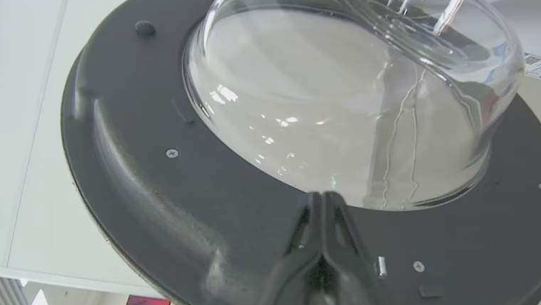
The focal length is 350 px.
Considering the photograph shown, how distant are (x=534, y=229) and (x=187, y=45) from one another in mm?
301

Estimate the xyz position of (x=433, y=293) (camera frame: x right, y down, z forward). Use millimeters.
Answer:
(97, 85, 197)

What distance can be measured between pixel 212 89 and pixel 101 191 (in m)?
0.097

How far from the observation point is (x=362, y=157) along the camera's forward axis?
0.767ft

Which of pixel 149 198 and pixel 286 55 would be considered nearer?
pixel 149 198

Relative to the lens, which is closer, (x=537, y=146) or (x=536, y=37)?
(x=537, y=146)

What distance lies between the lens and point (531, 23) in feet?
1.585

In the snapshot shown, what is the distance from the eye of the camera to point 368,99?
0.238 m

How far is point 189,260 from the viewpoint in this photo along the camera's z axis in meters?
0.198

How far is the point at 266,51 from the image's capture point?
25.5 cm

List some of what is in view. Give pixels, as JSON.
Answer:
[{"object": "glass bowl", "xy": [348, 86]}]

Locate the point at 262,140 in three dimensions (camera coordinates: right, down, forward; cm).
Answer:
(-0.6, -0.8, 24.5)

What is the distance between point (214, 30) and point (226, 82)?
4.3 centimetres

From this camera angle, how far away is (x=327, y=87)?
244 millimetres

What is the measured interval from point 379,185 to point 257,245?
0.095m

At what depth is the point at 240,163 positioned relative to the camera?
0.773ft

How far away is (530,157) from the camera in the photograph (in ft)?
0.946
